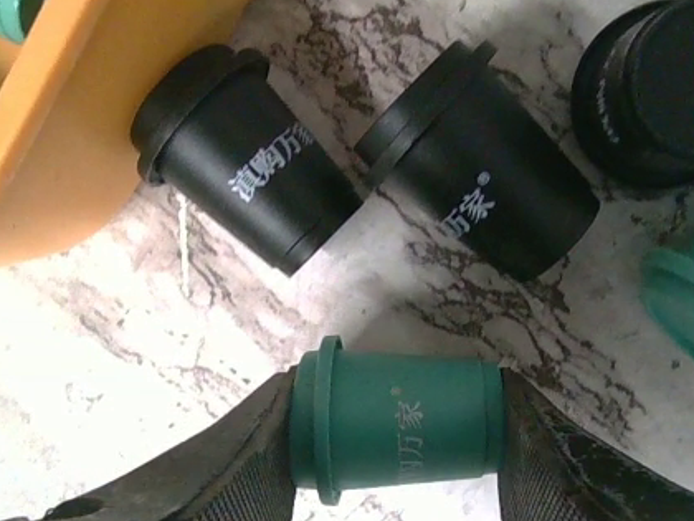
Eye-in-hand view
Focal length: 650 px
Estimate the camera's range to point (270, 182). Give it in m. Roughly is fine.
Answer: 0.13 m
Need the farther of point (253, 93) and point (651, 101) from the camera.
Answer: Point (253, 93)
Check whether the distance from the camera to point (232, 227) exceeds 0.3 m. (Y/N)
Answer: N
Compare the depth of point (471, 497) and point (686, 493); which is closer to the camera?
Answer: Point (686, 493)
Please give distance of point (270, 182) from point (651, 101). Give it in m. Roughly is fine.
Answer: 0.07 m
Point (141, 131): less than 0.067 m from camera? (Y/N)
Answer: N
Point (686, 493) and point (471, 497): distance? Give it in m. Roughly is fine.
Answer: 0.09 m
